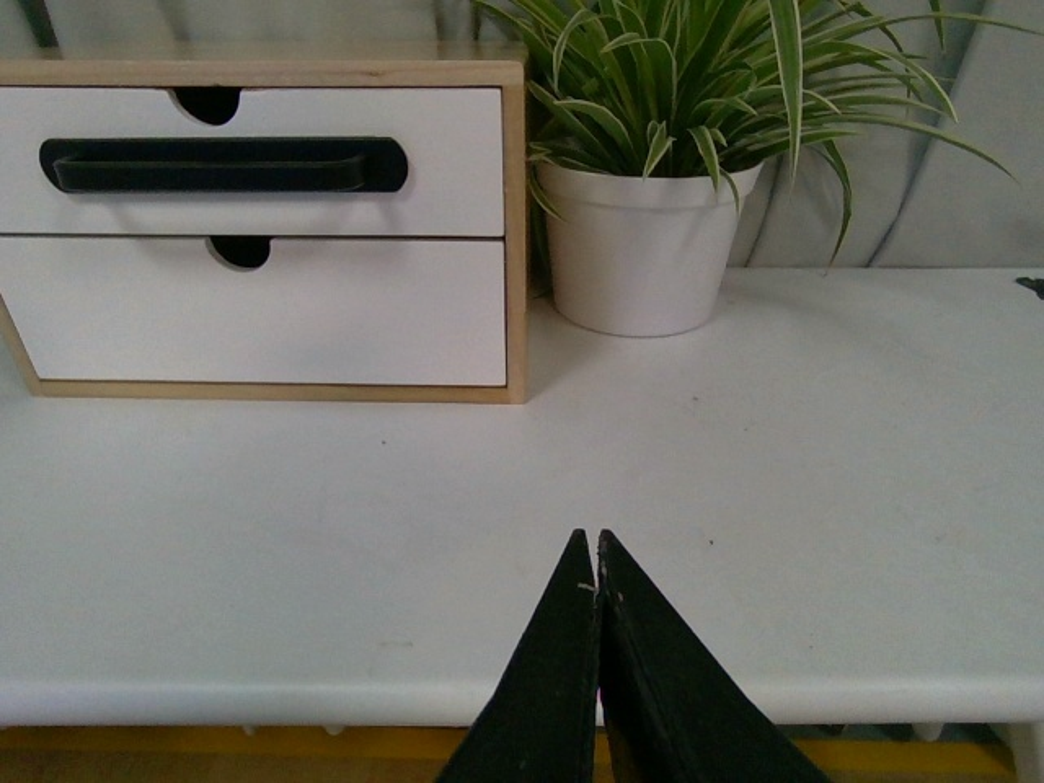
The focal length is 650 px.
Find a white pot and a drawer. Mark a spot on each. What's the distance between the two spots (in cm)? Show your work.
White pot: pixel (640, 245), depth ≈ 47.8 cm
Drawer: pixel (447, 131), depth ≈ 35.1 cm
Difference in the image plane ≈ 13.1 cm
Depth difference = 47.8 − 35.1 = 12.7 cm
Straight-line distance = √(difference in the image plane² + depth difference²) = √(13.1² + 12.7²) = 18.2 cm
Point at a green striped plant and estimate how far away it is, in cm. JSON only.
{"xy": [654, 88], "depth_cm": 44.0}
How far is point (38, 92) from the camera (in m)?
0.344
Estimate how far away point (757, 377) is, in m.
0.478
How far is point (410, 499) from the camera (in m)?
0.364
